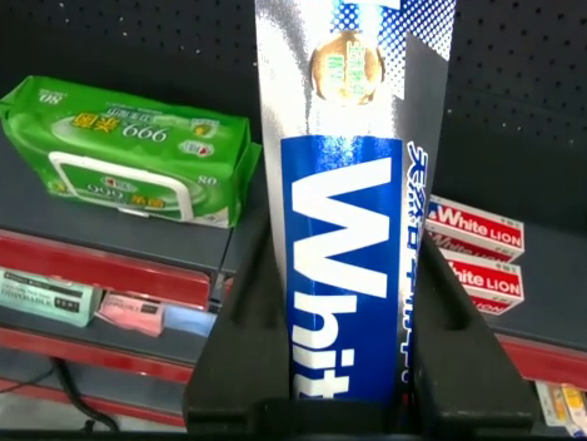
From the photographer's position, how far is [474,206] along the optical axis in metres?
0.48

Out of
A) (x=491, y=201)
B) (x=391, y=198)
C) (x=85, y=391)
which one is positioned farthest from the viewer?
(x=85, y=391)

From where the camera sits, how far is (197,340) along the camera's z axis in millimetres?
763

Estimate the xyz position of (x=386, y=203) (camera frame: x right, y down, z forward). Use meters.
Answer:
(0.016, -0.003, 0.071)

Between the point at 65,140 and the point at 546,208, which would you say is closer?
the point at 65,140

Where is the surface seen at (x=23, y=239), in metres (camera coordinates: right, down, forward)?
(-0.253, 0.018, 0.387)

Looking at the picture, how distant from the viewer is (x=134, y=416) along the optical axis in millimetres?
1080

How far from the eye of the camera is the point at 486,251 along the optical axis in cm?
40.8

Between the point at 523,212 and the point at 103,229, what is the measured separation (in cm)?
46.8

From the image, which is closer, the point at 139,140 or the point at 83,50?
the point at 139,140

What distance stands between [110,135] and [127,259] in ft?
0.38

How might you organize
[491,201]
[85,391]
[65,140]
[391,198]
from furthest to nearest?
[85,391], [491,201], [65,140], [391,198]

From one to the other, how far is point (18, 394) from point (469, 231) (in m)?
1.19

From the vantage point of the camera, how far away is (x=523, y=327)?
1.305 feet

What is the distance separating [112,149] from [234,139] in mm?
97

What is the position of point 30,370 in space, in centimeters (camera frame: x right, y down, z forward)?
(-66.8, 38.0, 105.0)

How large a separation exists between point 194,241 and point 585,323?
0.40m

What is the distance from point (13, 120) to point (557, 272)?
538mm

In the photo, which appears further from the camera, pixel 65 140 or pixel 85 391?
pixel 85 391

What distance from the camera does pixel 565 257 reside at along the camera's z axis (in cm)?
45.5

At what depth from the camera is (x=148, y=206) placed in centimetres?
37.8

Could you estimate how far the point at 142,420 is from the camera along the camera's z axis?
1.10 metres

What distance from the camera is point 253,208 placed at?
16.95 inches
